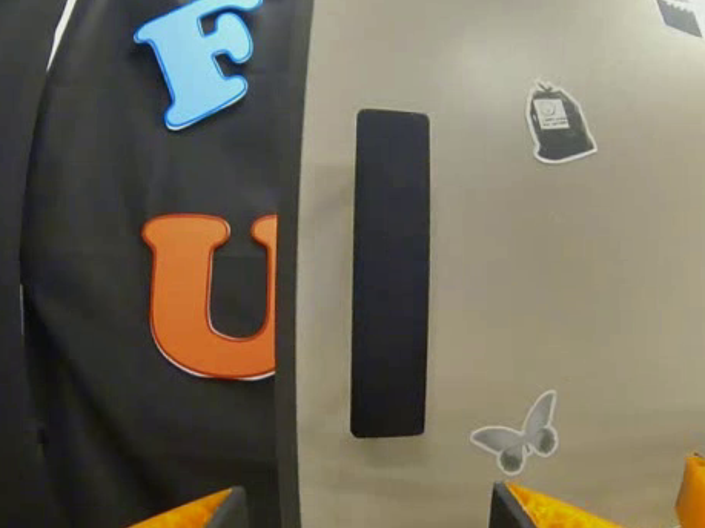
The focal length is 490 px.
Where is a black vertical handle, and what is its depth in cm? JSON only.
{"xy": [392, 132], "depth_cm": 26.3}
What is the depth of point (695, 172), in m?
0.27
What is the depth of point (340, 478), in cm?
25.8
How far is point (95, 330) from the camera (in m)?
0.72
